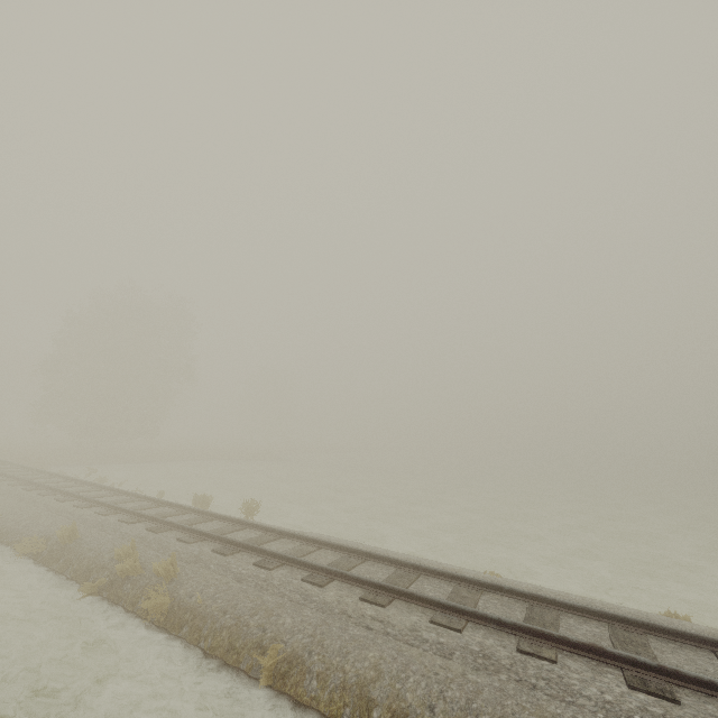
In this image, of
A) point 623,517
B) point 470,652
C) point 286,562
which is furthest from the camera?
point 623,517

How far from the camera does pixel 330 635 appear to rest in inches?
236

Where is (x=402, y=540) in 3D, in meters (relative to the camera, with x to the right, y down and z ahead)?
(1.88, 7.89, 15.62)

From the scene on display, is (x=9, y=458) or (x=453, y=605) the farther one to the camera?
(x=9, y=458)

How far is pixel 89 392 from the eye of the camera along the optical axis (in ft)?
101

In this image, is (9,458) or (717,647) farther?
(9,458)

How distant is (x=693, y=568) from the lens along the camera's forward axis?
571 inches

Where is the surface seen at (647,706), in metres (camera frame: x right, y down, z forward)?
(3.76, 4.51, 4.67)

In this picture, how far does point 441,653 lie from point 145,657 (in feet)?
17.7

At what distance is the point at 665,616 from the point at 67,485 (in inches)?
818

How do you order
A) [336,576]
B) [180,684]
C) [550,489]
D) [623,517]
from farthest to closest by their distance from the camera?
[550,489], [623,517], [336,576], [180,684]

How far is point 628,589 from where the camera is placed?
11867 millimetres

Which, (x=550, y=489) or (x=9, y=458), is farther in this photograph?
(x=550, y=489)

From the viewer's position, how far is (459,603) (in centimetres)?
705

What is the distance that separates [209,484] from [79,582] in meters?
17.2

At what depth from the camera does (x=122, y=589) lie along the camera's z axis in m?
7.80

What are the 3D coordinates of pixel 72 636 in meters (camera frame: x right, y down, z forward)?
(-5.81, 5.63, 7.27)

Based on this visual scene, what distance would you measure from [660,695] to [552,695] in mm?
1385

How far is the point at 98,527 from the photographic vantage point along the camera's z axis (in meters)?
10.7

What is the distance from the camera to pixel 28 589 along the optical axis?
882cm
